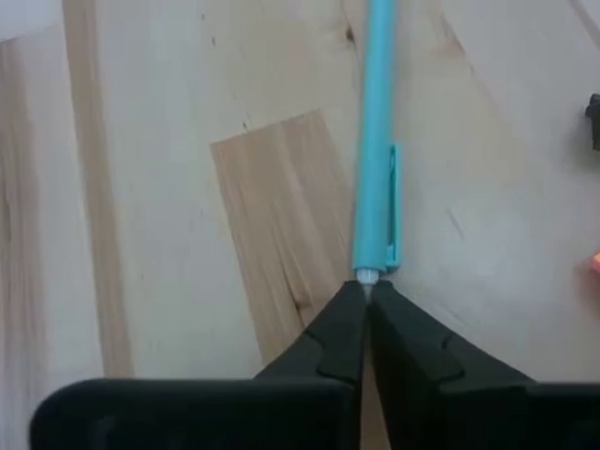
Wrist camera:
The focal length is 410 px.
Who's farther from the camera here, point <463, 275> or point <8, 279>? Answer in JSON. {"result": "point <8, 279>"}
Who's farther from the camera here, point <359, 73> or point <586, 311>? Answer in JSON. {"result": "point <359, 73>"}
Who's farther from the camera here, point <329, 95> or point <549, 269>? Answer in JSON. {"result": "point <329, 95>"}
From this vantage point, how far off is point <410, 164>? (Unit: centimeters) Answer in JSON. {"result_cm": 12.0}
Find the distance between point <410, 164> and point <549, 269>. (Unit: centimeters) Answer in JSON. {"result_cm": 4.8}
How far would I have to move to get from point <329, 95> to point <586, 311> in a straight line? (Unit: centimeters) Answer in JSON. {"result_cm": 9.8}
